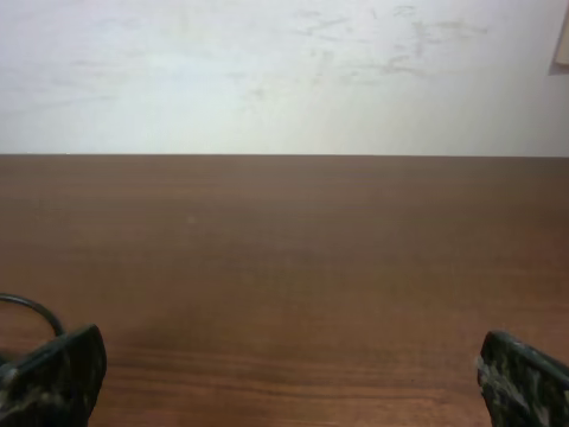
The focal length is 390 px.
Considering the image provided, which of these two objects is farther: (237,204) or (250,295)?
(237,204)

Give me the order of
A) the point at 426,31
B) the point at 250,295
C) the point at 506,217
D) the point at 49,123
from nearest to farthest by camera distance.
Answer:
the point at 250,295
the point at 506,217
the point at 426,31
the point at 49,123

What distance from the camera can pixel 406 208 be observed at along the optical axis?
47.1 centimetres

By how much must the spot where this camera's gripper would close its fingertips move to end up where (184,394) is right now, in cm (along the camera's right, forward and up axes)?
(-7.2, 17.4, -9.2)

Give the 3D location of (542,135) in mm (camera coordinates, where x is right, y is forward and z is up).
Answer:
(393, 571, 118)

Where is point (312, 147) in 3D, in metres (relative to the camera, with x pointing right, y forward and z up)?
(0.045, 0.614, 0.105)

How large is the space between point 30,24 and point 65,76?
0.078 metres

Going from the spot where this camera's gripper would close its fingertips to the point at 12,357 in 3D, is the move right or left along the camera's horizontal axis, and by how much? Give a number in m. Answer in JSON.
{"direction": "left", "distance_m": 0.214}

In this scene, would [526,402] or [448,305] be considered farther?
[448,305]

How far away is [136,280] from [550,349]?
0.360 metres

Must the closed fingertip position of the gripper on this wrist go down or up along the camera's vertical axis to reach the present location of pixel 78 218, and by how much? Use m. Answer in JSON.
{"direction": "up", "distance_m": 0.028}

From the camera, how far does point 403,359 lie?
0.937 ft

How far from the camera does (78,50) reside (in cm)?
56.7

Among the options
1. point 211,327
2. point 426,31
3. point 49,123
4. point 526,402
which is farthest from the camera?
point 49,123

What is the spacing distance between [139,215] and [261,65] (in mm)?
271

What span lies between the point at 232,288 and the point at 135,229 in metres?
0.165

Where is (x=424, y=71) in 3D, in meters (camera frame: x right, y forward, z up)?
(0.200, 0.539, 0.201)

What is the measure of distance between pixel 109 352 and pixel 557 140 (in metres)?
0.655

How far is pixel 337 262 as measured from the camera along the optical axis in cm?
38.7

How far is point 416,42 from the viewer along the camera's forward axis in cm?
52.0

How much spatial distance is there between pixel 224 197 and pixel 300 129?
0.576 ft

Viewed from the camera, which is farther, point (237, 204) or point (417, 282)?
point (237, 204)

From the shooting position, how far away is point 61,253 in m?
0.418

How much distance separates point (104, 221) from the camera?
0.472 m

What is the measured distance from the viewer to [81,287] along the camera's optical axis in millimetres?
369

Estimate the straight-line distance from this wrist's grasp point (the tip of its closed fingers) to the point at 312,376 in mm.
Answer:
201

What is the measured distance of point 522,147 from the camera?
1.912 feet
